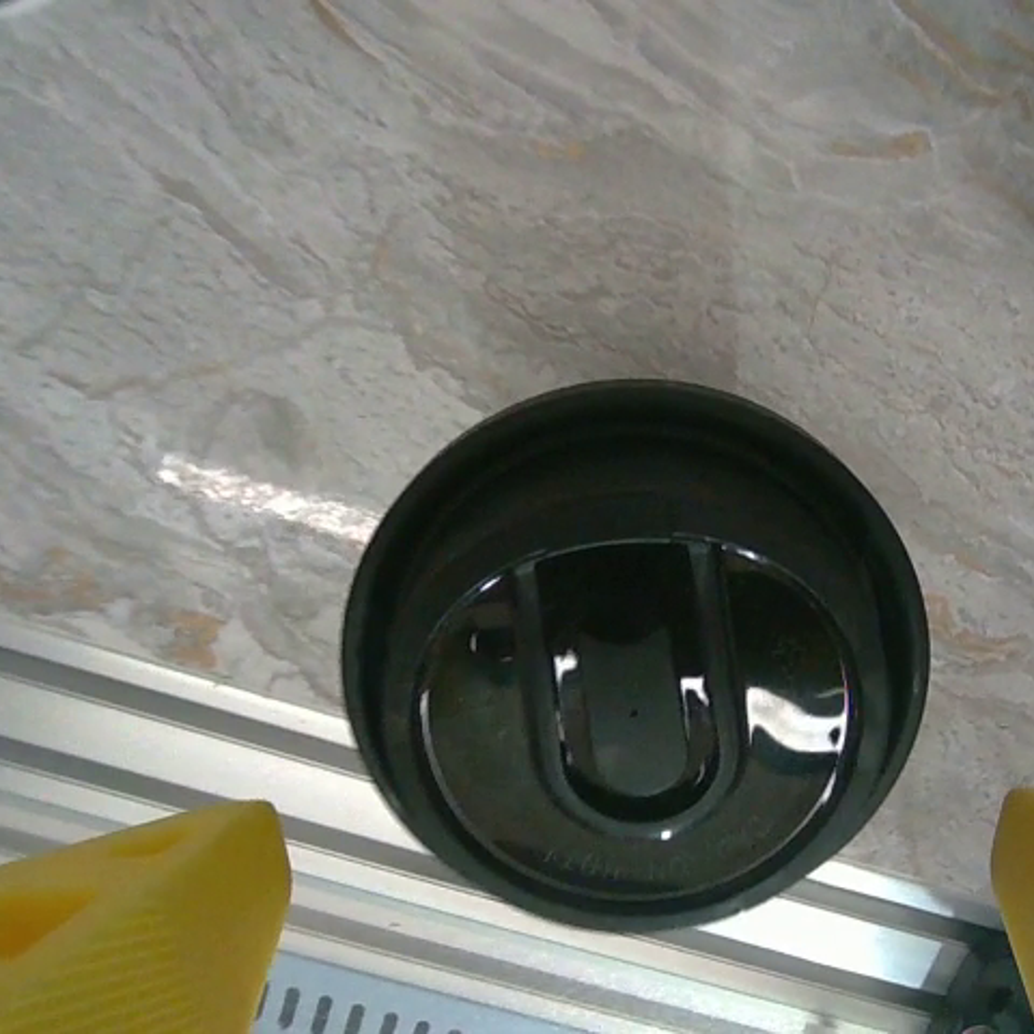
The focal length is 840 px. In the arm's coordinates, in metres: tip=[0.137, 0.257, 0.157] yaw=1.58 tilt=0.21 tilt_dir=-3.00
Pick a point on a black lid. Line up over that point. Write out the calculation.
Black lid: at (634, 679)
Where the gripper would land: (644, 738)
Gap right in the picture ≈ -0.002 m
Gap up in the picture ≈ 0.009 m
Picture right, in the arm's axes = (cos(yaw), sin(yaw)) = (cos(1.58), sin(1.58)) = (-0.009, 1.000)
Picture up, in the arm's axes = (-sin(yaw), cos(yaw)) = (-1.000, -0.009)
Move = gap right × picture right + gap up × picture up = -0.002 × (-0.009, 1.000) + 0.009 × (-1.000, -0.009) = (-0.009, -0.002) m
New position = tip + move = (0.137, 0.257) + (-0.009, -0.002) = (0.128, 0.255) m
Length of the move = √((-0.009)² + (-0.002)²) = 0.009 m
Already lined up (within 0.02 m)? 0.009 < 0.02, so yes
